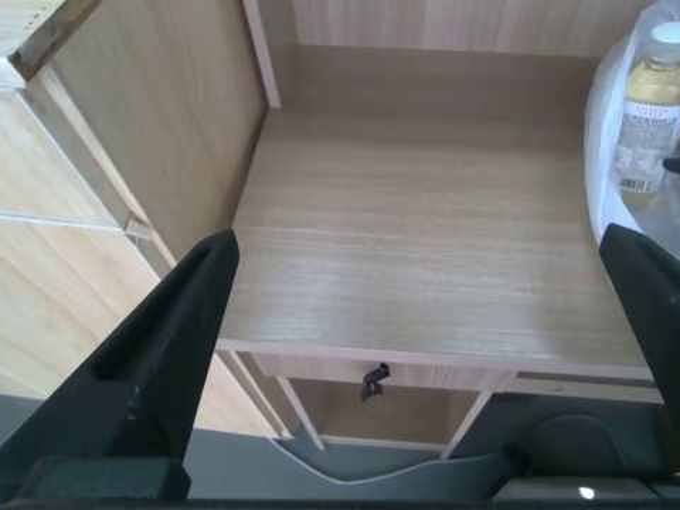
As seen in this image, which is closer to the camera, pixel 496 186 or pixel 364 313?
pixel 364 313

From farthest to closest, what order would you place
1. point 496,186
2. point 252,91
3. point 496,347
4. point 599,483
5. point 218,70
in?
point 599,483, point 252,91, point 496,186, point 218,70, point 496,347

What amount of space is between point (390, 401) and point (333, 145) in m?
0.623

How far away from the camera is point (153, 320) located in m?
0.099

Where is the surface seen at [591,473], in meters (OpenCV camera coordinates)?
(0.558, 0.487, 0.993)

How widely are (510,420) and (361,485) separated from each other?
37.6 cm

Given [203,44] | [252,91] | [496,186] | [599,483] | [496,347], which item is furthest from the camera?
[599,483]

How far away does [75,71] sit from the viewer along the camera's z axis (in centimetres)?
31.1

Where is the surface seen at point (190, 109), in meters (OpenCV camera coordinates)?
(-0.141, -0.137, 0.457)

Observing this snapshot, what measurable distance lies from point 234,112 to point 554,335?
1.386 ft

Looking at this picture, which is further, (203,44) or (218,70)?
(218,70)

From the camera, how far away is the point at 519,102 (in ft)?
2.037

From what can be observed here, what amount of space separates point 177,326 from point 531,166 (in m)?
0.544

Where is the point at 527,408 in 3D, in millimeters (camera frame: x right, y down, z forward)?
(447, 368, 1083)

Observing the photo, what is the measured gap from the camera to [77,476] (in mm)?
67

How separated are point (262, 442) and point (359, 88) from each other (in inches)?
32.29

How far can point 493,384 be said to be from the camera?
536 mm

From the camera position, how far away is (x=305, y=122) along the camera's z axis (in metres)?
0.614

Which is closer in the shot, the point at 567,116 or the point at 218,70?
the point at 218,70

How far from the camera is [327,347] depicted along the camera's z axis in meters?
0.439

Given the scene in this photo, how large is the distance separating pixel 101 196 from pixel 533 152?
0.473 m

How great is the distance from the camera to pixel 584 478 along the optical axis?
0.990m

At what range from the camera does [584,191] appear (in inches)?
20.92
